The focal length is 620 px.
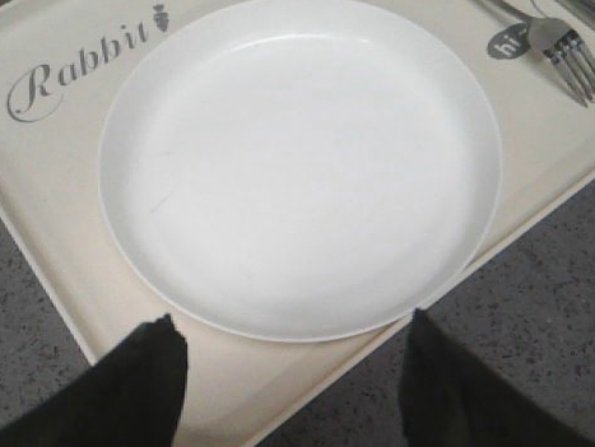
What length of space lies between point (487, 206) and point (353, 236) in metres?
0.060

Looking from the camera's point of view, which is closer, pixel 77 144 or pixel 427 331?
pixel 427 331

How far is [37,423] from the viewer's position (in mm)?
80

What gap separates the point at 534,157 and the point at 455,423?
0.233 m

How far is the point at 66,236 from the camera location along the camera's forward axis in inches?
11.44

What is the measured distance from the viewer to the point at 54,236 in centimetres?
29.1

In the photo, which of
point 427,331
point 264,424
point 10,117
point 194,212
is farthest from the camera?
point 10,117

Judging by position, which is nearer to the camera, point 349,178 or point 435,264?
point 435,264

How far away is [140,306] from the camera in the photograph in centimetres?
27.4

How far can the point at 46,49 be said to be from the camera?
1.115ft

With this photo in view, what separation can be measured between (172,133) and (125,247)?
0.071 meters

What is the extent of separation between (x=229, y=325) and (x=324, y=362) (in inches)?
1.66

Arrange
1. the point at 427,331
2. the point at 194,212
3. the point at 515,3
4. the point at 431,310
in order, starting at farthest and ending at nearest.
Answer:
the point at 515,3 → the point at 194,212 → the point at 431,310 → the point at 427,331

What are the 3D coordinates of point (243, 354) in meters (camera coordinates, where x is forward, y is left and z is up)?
(0.263, 0.023, -0.055)

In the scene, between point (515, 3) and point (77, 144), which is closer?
point (77, 144)

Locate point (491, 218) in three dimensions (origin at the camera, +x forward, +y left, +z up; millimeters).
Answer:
(271, -84, 2)

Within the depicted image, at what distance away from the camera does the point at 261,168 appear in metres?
0.302

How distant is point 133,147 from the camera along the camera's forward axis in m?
0.302

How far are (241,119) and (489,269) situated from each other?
0.140 m

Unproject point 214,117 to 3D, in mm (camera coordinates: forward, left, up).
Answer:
(316, 42, 54)

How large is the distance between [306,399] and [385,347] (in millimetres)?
41

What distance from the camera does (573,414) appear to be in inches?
9.86

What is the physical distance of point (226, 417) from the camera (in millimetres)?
253
